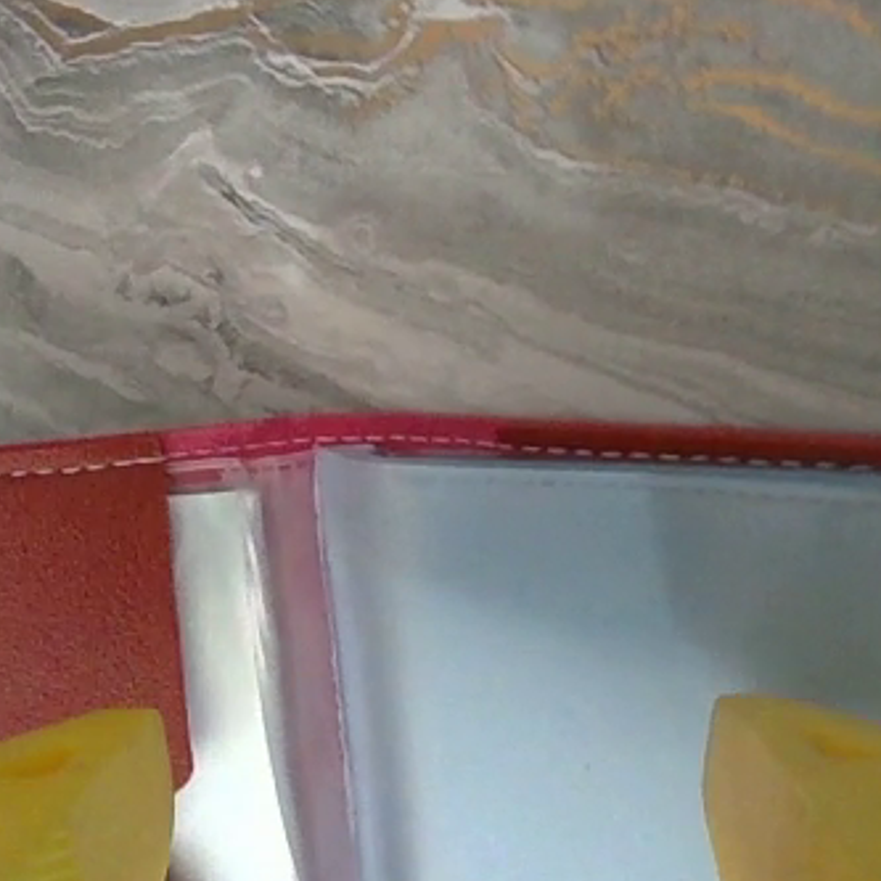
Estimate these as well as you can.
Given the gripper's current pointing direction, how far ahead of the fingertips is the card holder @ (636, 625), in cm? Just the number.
1.7

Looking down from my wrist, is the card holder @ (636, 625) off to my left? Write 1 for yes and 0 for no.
0

